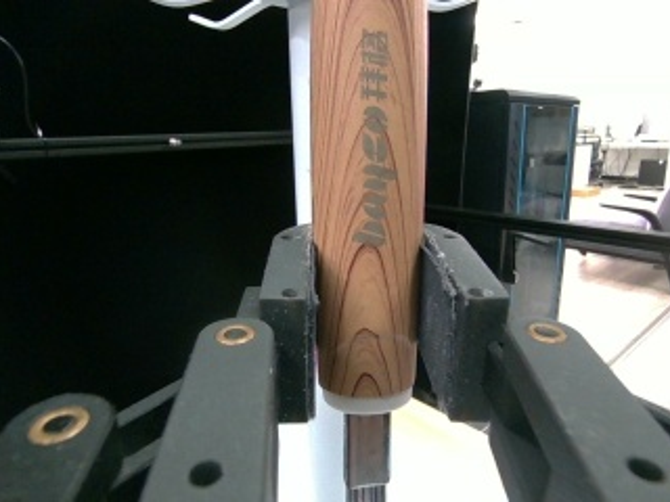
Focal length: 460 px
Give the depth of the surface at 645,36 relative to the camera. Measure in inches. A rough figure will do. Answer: 143 inches
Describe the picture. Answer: A dark robotic gripper holds an upright wood-grain object with printed lettering, in front of a black backdrop with a bright office-like room visible on the right.
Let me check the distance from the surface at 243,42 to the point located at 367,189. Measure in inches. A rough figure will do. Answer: 49 inches
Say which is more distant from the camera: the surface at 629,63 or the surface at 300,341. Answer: the surface at 629,63
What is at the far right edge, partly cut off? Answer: It looks like part of an office chair.
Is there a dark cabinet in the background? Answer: Yes, a dark cabinet with a glass-like front stands on the right.
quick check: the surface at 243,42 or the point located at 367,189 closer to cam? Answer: the point located at 367,189
